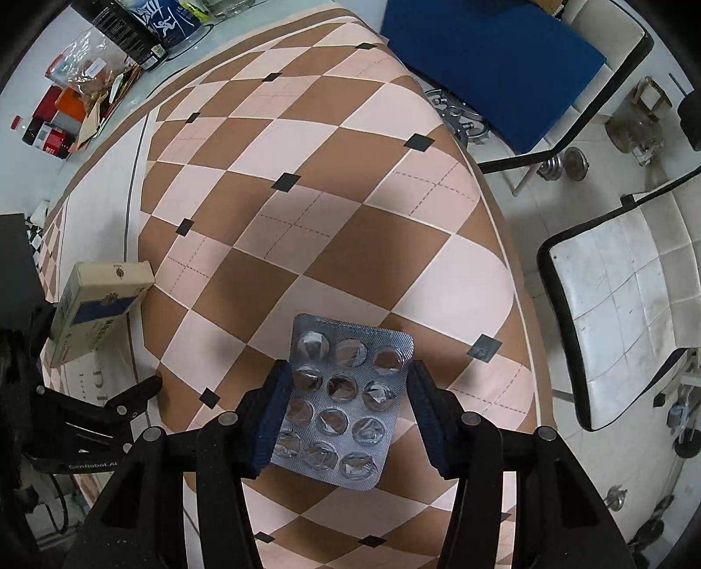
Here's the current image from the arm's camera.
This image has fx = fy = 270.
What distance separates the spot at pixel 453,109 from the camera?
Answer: Maybe 45.2 centimetres.
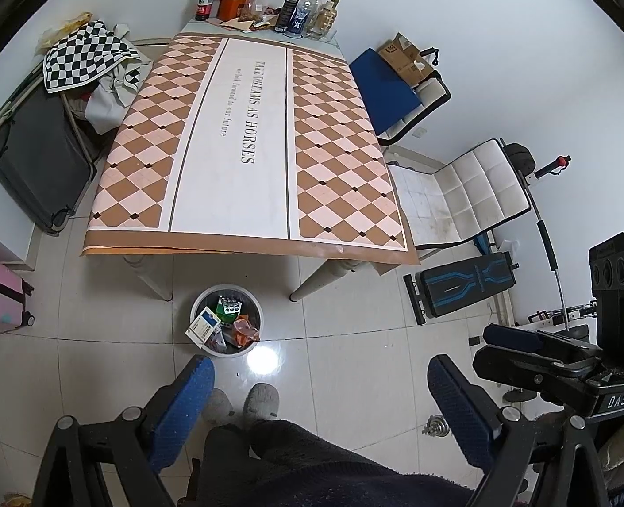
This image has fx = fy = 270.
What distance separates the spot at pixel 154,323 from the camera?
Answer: Maybe 95.4 centimetres.
